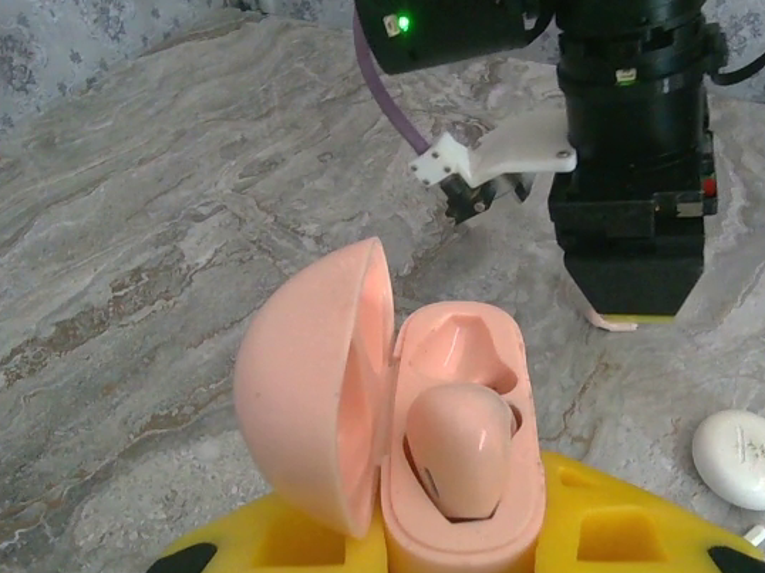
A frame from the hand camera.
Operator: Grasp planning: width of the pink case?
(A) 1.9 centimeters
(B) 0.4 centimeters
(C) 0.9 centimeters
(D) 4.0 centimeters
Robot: D
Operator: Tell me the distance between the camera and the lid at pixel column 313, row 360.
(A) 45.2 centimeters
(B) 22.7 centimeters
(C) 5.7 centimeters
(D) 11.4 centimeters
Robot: C
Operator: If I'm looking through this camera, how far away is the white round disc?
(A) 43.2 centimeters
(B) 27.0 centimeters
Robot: B
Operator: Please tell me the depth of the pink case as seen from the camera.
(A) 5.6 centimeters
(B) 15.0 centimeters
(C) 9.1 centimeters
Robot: A
